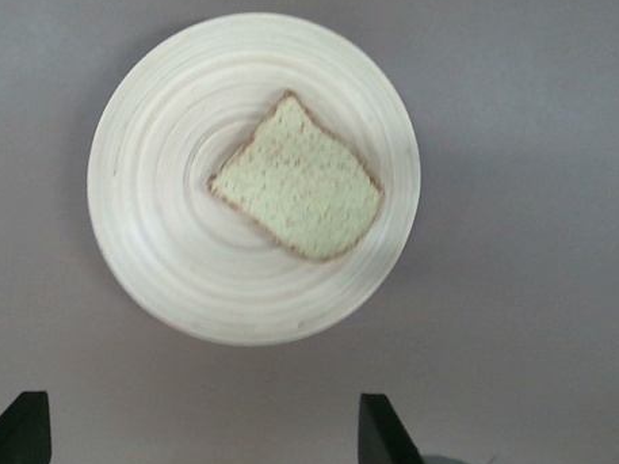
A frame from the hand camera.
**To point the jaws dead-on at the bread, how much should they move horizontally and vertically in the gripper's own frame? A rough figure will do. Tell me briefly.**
Roughly 6cm right and 8cm up.

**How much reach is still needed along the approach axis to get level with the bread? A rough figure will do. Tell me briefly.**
About 33cm along the axis.

